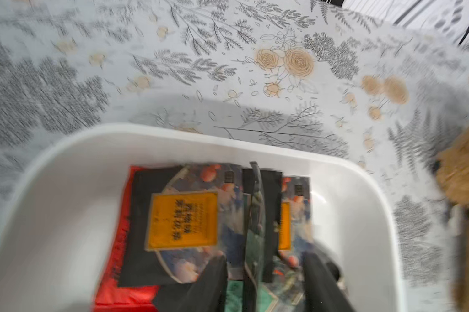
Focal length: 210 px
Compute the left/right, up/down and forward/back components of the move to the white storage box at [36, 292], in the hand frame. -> left by 5.2 in / down by 1.6 in / forward by 0.5 in
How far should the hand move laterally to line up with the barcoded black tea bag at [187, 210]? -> left by 2.1 in
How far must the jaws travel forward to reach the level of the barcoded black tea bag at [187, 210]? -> 2.2 in
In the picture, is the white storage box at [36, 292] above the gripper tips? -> no
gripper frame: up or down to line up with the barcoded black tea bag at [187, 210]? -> down
